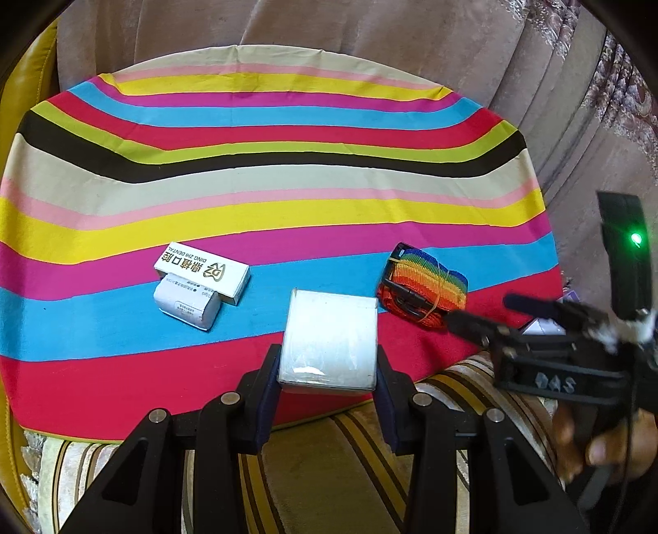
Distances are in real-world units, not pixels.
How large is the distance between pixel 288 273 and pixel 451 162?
1.441 ft

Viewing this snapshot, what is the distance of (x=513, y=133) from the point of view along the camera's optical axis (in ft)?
1.136

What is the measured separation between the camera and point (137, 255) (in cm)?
19.4

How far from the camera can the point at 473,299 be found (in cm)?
24.5

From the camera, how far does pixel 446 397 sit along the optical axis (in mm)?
150

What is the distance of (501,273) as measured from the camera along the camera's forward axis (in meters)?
0.284

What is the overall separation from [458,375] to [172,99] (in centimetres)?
60.4

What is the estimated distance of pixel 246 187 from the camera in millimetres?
275

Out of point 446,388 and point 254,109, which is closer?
point 446,388

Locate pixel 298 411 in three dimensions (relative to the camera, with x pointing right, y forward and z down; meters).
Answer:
(-0.017, 0.154, 0.086)

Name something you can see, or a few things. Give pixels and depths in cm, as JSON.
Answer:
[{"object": "small white box", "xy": [187, 302], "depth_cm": 15.4}, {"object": "striped cloth", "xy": [288, 197], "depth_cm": 27.6}, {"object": "white packet", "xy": [331, 341], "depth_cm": 10.3}]

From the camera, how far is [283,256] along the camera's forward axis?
0.742ft

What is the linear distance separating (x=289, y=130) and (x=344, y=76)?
0.224 m

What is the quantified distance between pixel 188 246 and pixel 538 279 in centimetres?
48.8

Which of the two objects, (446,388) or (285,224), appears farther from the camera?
(285,224)

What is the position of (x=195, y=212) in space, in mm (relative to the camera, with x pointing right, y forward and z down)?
(-138, 239, -76)

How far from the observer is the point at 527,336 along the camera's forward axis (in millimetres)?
97

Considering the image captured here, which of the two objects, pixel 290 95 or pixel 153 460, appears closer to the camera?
pixel 153 460
